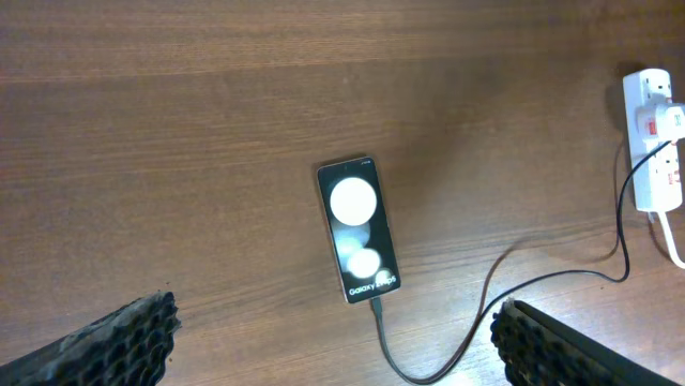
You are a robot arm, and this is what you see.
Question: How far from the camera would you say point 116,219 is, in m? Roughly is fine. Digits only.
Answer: 0.36

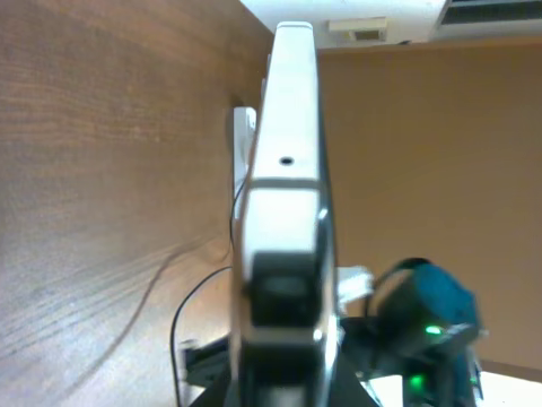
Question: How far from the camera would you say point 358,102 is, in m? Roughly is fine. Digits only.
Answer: 0.98

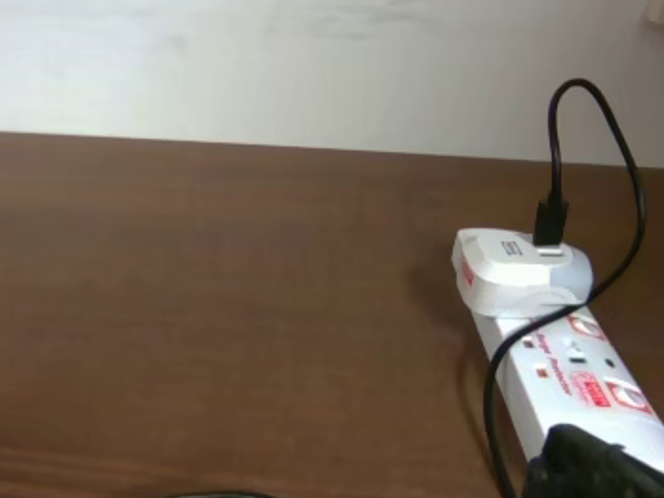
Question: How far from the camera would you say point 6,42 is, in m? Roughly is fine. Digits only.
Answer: 0.55

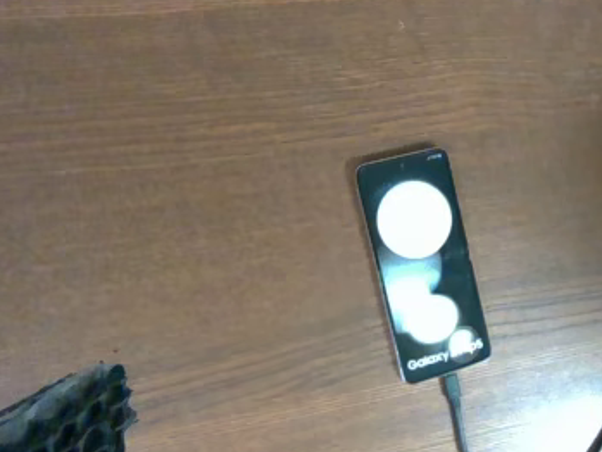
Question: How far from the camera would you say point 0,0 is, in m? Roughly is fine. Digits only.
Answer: 0.39

